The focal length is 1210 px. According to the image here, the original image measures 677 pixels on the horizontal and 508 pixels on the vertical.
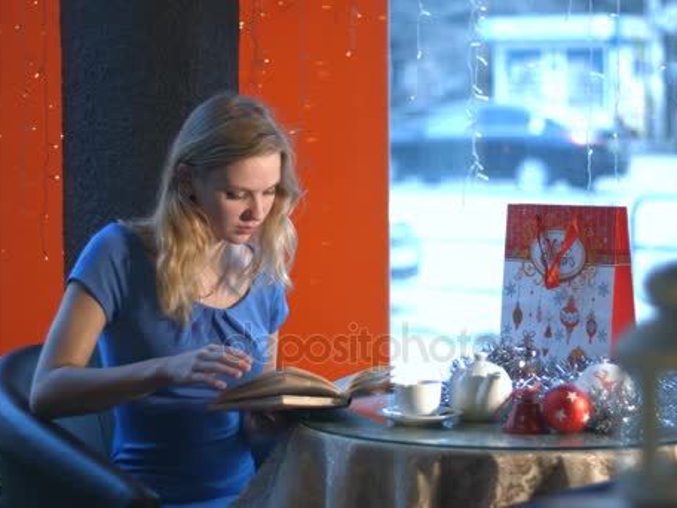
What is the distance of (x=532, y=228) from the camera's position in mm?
2343

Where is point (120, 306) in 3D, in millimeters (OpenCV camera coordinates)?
(-416, 101, 2320)

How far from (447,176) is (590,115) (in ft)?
3.10

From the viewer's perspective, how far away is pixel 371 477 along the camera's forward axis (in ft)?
6.37

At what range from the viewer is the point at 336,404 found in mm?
2108

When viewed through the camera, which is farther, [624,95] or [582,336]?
[624,95]

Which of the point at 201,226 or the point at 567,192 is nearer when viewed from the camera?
the point at 201,226

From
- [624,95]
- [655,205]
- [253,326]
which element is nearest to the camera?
[253,326]

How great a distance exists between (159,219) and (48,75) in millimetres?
2427

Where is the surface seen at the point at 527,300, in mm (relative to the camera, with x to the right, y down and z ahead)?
(366, 91, 2325)

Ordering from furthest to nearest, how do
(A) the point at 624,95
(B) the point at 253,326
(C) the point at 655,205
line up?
(C) the point at 655,205
(A) the point at 624,95
(B) the point at 253,326

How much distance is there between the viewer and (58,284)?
467 centimetres

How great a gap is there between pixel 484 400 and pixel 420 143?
3.98 meters

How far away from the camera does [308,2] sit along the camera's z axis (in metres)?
4.56

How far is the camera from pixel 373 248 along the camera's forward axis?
4.75 metres

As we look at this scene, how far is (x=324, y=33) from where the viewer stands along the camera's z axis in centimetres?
460

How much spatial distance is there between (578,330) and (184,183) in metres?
0.81

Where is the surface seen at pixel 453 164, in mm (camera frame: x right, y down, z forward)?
(536, -418, 5605)

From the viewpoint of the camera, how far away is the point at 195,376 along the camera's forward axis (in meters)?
2.02

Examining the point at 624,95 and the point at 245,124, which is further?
the point at 624,95

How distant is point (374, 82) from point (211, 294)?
2396mm

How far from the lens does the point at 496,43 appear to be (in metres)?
5.54

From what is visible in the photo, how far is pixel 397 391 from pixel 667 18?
141 inches
